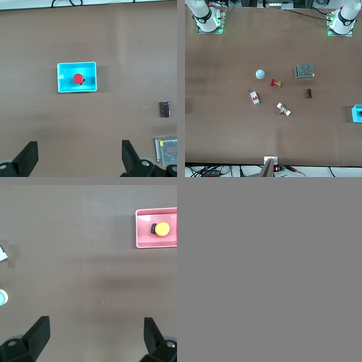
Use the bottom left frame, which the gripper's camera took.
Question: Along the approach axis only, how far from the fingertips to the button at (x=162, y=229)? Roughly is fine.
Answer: 30 cm

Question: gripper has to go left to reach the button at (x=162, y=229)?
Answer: no

